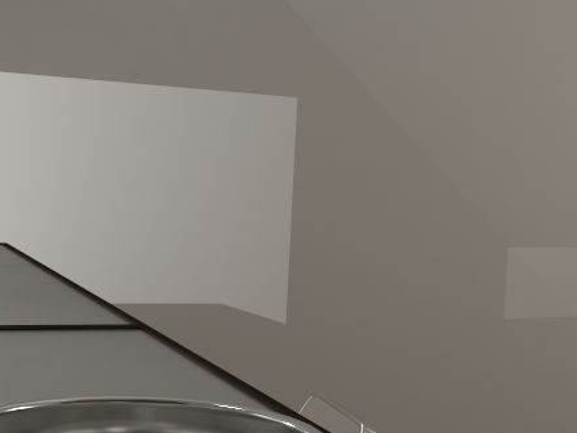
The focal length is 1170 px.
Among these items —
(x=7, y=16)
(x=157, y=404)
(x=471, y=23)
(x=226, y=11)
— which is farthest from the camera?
(x=471, y=23)

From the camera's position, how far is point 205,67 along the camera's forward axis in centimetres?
419

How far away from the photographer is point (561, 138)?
4796mm

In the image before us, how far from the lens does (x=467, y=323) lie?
469 centimetres

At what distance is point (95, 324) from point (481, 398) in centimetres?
290

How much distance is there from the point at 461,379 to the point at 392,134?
105 centimetres

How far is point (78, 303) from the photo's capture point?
93.5 inches

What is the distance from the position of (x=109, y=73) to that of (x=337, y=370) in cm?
140

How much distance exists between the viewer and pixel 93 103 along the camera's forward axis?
4055 millimetres

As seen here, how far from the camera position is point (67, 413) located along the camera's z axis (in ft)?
3.45

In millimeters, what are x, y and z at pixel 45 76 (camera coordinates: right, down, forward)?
(-799, -463, 3988)

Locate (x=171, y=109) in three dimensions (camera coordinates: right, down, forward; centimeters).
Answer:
(-40, -37, 415)

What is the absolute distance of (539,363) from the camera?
4843 mm

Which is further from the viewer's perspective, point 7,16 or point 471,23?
point 471,23

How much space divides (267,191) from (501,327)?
1.18m

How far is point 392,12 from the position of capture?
445cm

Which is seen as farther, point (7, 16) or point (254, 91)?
point (254, 91)

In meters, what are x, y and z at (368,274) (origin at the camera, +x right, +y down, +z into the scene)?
(0.31, 0.22, 4.50)

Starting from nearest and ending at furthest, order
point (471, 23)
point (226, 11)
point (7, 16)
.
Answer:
point (7, 16) < point (226, 11) < point (471, 23)

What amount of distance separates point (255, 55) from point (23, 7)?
0.82m

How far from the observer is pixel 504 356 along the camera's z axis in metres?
4.77

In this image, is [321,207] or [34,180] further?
[321,207]

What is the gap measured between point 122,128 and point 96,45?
0.29 metres
